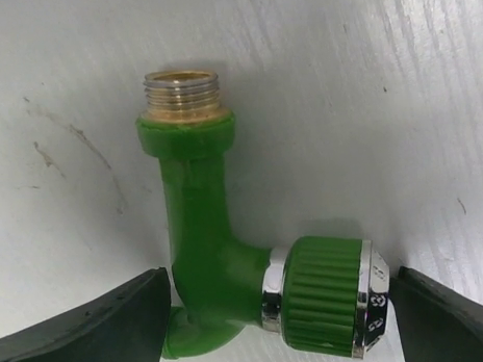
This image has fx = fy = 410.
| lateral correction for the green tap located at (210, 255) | left: 2.2 cm |
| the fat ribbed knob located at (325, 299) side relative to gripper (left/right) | right |
